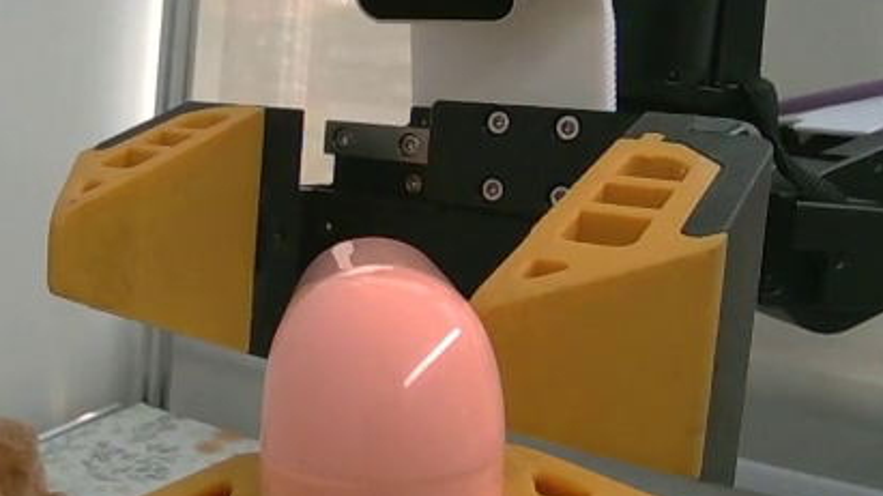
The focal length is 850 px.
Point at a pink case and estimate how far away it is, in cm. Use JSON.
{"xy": [383, 409], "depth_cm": 6.6}
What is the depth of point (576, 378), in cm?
10.8
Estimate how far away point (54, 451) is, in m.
0.821
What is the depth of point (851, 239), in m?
0.255
